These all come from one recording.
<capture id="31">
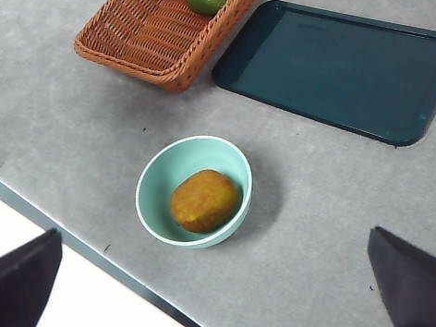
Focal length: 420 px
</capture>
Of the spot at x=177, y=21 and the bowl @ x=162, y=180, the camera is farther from the spot at x=177, y=21.
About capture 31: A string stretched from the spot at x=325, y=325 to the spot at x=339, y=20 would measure 37.4 cm.
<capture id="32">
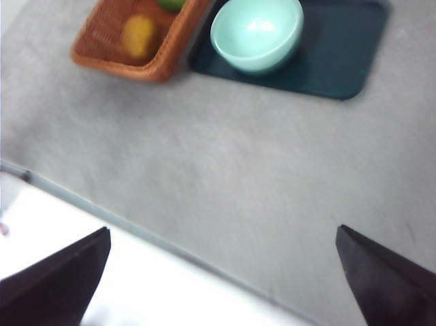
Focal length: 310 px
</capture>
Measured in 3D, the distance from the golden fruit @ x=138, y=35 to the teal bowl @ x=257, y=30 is 18.3 cm.
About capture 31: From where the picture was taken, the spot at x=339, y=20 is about 54.0 cm away.
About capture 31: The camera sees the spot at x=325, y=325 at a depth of 37.4 cm.
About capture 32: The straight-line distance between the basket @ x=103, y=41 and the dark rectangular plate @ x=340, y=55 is 39.8 cm.
